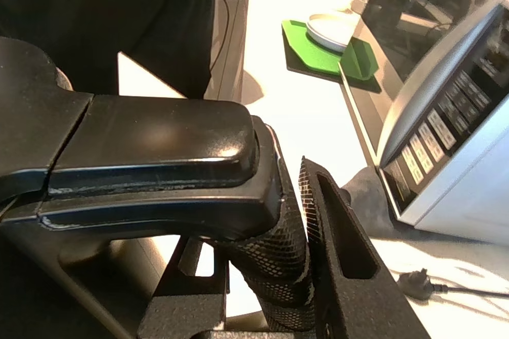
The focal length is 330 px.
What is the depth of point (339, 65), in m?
0.775
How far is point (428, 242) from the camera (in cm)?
46.1
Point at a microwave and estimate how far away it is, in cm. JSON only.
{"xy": [460, 116], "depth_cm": 36.2}
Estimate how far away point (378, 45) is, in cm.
58.0
